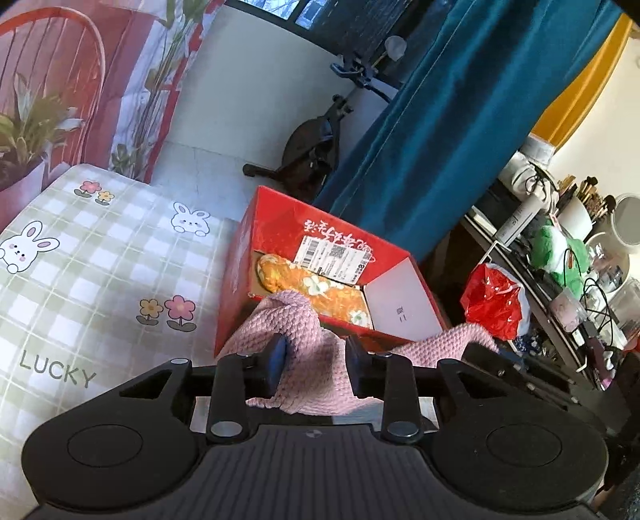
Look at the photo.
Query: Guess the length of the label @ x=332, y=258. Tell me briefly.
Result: About 0.128 m.
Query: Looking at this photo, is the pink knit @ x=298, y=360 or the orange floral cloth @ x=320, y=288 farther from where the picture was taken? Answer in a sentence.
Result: The more distant is the orange floral cloth.
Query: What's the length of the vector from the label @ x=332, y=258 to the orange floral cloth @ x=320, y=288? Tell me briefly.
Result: About 0.058 m.
